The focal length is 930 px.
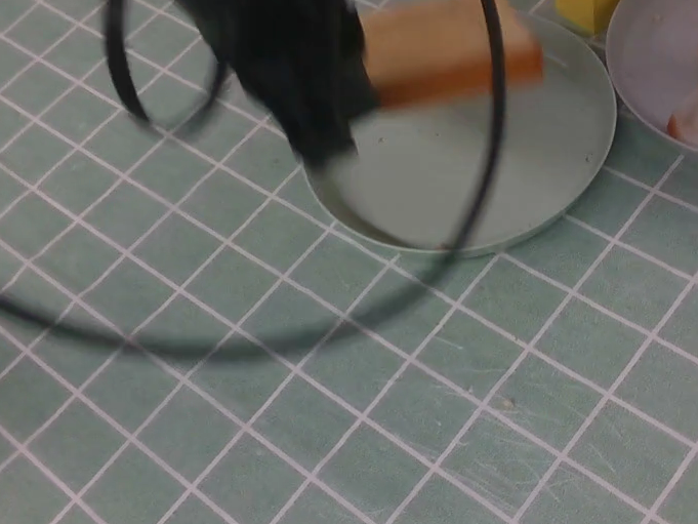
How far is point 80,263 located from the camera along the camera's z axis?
0.59 m

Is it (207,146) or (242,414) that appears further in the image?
(207,146)

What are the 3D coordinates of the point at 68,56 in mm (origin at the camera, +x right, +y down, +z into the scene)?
(-203, -149, 710)

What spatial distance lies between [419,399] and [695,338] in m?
0.14

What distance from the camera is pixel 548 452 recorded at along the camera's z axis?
44.1cm

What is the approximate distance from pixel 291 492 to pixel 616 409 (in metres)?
0.17

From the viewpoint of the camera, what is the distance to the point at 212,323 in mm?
538

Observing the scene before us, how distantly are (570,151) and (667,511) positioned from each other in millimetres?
220

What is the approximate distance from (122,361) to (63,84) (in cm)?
25.1

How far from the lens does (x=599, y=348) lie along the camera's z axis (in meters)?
0.47

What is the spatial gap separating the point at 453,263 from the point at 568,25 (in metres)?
0.19

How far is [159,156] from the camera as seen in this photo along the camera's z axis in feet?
2.06

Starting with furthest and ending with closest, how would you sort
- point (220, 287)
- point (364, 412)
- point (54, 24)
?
point (54, 24)
point (220, 287)
point (364, 412)

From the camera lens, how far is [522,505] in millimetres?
430

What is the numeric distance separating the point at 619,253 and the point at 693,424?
106 millimetres

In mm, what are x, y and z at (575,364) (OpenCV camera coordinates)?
(115, 52, 464)

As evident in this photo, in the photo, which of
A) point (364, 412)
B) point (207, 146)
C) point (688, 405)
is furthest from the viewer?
point (207, 146)

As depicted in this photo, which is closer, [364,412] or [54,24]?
[364,412]

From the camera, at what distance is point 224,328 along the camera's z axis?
0.53 metres

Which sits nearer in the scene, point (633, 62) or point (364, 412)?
point (364, 412)

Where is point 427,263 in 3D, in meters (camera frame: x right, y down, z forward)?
(0.045, 0.001, 0.524)

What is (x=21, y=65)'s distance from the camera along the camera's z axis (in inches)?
28.28

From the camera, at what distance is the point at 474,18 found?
46.9cm
